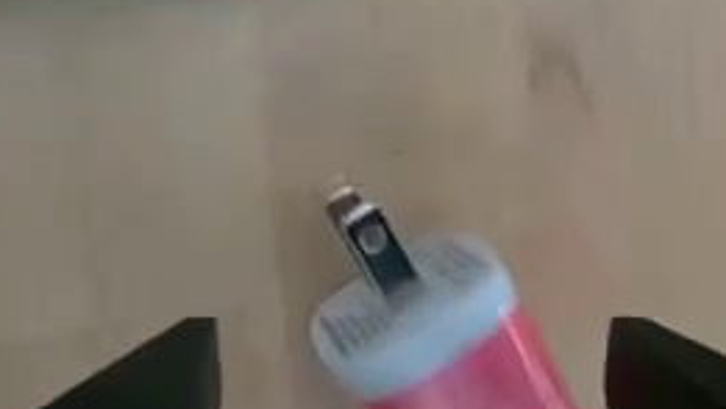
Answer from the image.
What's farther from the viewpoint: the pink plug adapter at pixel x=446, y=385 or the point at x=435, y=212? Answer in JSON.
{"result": "point at x=435, y=212"}

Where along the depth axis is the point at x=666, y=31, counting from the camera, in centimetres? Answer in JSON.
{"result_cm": 17.0}

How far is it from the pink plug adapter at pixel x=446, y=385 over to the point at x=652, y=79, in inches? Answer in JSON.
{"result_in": 3.0}

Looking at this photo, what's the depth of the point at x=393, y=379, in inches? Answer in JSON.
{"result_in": 5.0}

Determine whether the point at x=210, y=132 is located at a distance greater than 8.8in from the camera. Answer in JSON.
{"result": false}

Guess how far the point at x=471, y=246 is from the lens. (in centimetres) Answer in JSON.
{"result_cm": 14.0}

